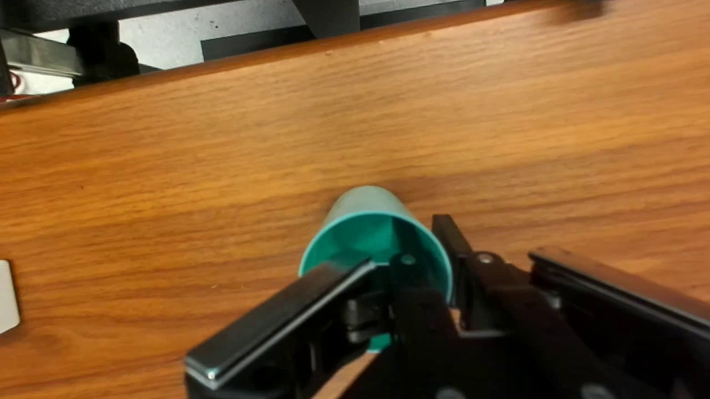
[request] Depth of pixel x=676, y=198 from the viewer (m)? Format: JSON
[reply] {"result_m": 0.187}
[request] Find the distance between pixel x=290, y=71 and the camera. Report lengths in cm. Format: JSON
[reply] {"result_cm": 18.3}
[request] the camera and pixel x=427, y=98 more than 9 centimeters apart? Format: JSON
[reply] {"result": true}
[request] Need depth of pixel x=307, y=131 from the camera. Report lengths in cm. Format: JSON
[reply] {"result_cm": 18.8}
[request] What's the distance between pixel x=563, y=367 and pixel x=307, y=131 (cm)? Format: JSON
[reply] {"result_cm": 14.2}
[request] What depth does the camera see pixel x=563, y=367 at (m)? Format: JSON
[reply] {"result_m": 0.076}
